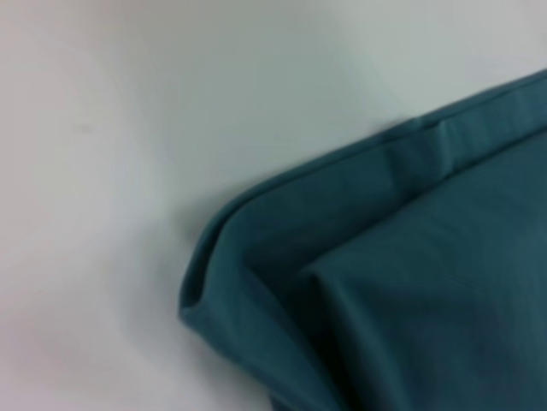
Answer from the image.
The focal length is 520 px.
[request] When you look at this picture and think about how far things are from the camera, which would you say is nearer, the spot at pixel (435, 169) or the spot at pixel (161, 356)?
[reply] spot at pixel (161, 356)
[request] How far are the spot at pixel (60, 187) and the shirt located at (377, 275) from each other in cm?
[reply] 12.1
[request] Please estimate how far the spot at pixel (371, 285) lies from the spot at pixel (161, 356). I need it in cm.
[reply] 8.2
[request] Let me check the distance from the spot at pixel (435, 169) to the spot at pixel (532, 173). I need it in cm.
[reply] 5.9
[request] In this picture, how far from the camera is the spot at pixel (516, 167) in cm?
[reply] 27.3
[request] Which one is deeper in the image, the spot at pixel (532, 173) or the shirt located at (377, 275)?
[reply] spot at pixel (532, 173)
